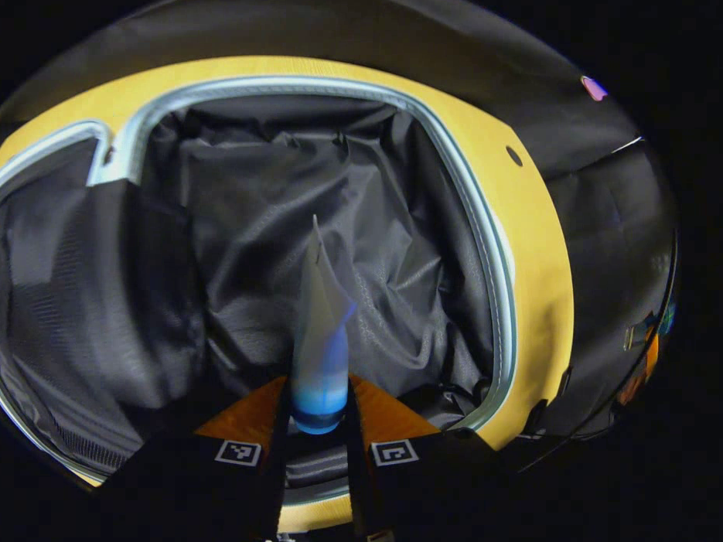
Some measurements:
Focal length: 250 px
What distance separates the suitcase at <499, 271> from the camera? (Unit: cm) Answer in a sentence.
The depth of the suitcase at <499, 271> is 16.8 cm.
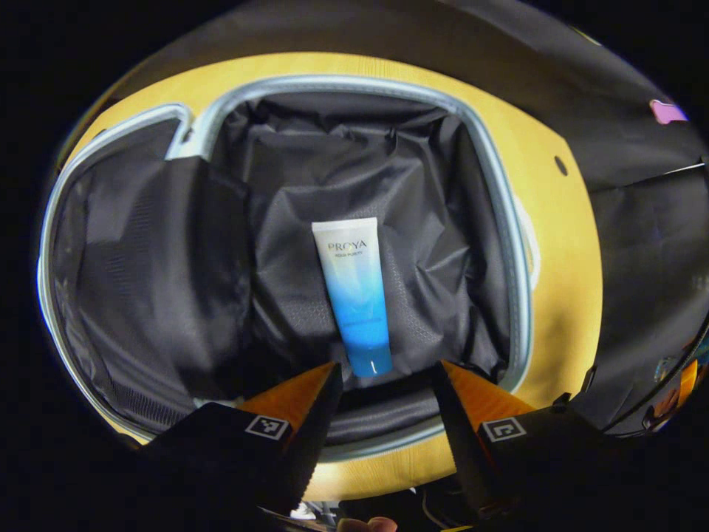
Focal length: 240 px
What distance separates the suitcase at <507, 243> from the camera? (Unit: cm) Answer in a sentence.
The depth of the suitcase at <507, 243> is 16.0 cm.
